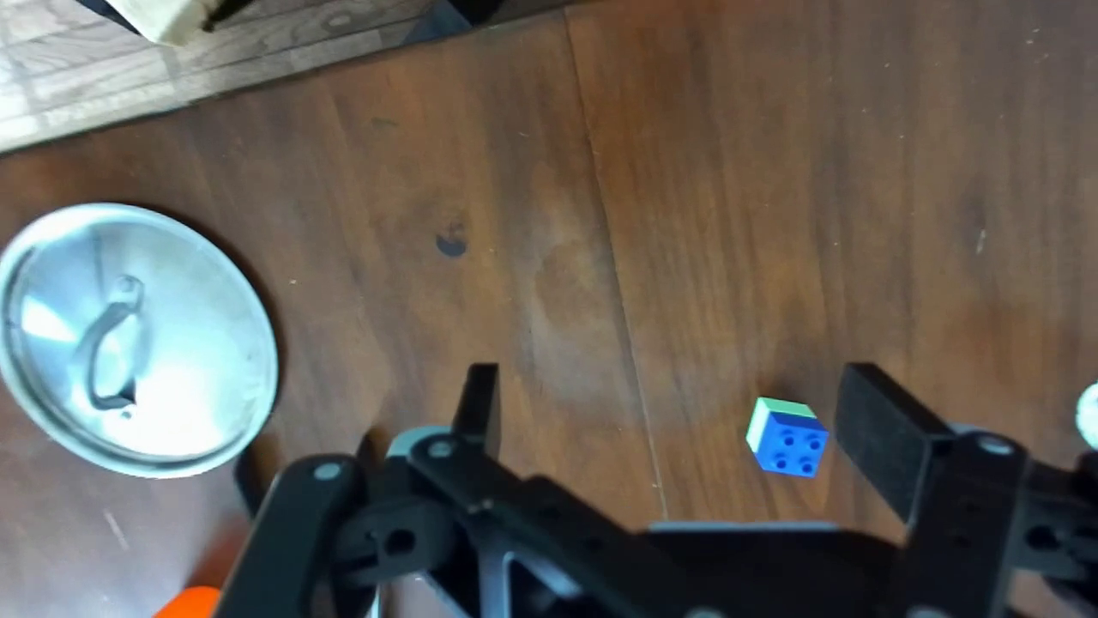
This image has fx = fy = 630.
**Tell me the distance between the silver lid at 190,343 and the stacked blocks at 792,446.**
39.4 centimeters

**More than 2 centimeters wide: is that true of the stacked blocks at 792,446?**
Yep

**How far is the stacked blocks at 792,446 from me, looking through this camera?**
37.7 centimeters

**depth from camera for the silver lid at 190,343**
42.3 centimeters

